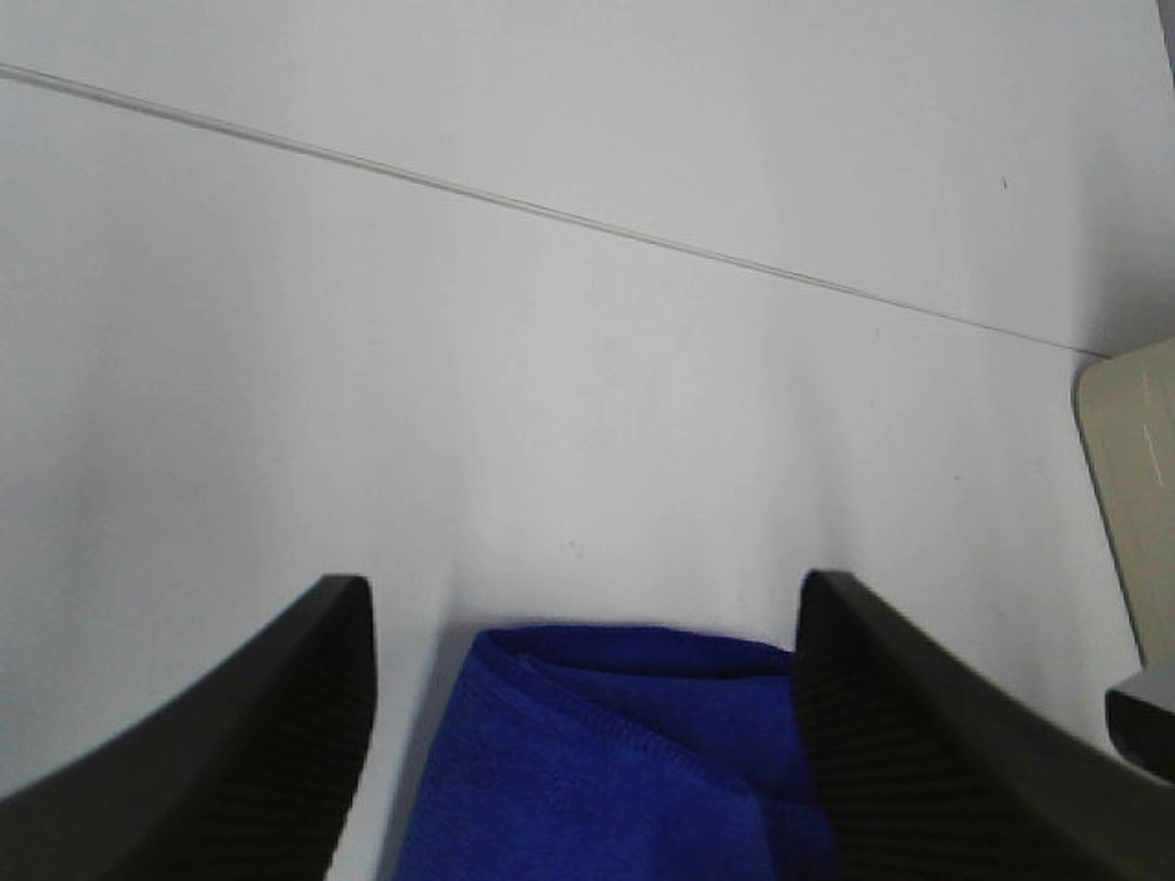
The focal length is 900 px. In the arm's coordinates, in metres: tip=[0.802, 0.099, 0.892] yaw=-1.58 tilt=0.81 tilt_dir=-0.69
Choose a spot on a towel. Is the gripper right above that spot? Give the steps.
Towel: pixel (606, 773)
Spot straight below the gripper: (242, 625)
Gap right in the picture ~ 0.091 m
Gap up in the picture ~ -0.040 m
Picture right, in the arm's axes = (cos(yaw), sin(yaw)) = (cos(-1.58), sin(-1.58)) = (-0.009, -1.000)
Picture up, in the arm's axes = (-sin(yaw), cos(yaw)) = (1.000, -0.009)
Move = gap right * picture right + gap up * picture up = 0.091 * (-0.009, -1.000) + (-0.040) * (1.000, -0.009) = (-0.041, -0.091) m
New position = tip + move = (0.802, 0.099) + (-0.041, -0.091) = (0.761, 0.008) m
Distance to move = sqrt((-0.041)**2 + (-0.091)**2) = 0.100 m
Lined up (within 0.02 m)? 0.100 >= 0.02, so no
